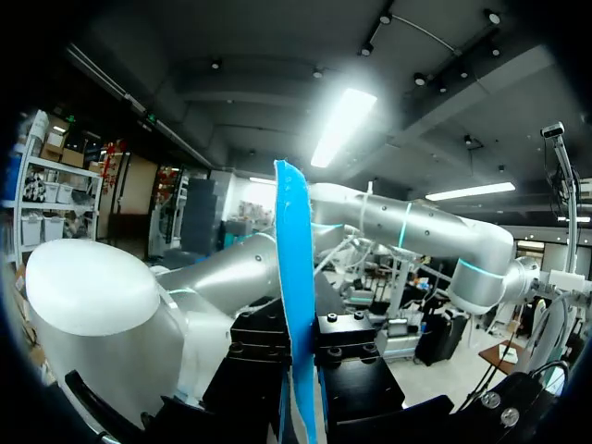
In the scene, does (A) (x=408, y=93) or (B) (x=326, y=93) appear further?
(B) (x=326, y=93)

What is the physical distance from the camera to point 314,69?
5.216 feet

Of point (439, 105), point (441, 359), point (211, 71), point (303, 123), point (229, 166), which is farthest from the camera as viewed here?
point (229, 166)

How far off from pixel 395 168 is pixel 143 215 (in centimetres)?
512.8

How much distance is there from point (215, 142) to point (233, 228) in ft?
9.514

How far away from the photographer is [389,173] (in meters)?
3.725

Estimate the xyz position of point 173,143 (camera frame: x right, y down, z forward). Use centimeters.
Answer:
(-285.5, -186.7, 337.9)

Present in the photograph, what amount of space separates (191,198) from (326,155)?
2.137 m

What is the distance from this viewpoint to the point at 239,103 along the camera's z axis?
2.417 m

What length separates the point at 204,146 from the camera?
3451 mm

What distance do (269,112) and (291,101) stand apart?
0.738 metres

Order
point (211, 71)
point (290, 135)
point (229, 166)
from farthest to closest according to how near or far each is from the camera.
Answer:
point (229, 166)
point (290, 135)
point (211, 71)

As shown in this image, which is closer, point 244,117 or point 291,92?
point 291,92

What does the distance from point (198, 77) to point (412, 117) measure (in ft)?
8.979

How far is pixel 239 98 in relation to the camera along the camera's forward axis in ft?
6.650

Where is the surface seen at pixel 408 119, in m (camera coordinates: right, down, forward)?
(1.242, -1.254, 1.774)

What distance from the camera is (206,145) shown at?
345.6 cm

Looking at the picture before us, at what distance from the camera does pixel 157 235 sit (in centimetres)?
315.3

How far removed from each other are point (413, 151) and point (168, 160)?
477.5 centimetres

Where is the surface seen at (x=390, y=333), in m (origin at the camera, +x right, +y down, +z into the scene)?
(0.860, 1.020, 1.545)

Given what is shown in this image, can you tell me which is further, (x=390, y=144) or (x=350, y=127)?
(x=390, y=144)

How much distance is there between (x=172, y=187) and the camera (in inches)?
131.08

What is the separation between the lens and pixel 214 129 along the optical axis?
3386 millimetres
